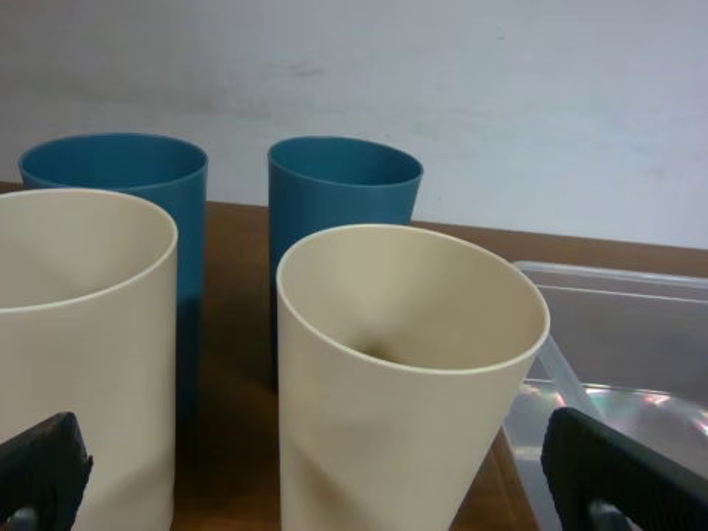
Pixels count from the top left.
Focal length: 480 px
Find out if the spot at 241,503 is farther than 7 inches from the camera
yes
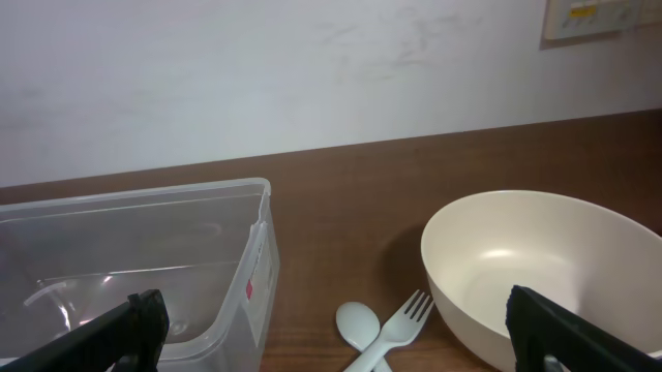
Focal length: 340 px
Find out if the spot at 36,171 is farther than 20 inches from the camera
yes
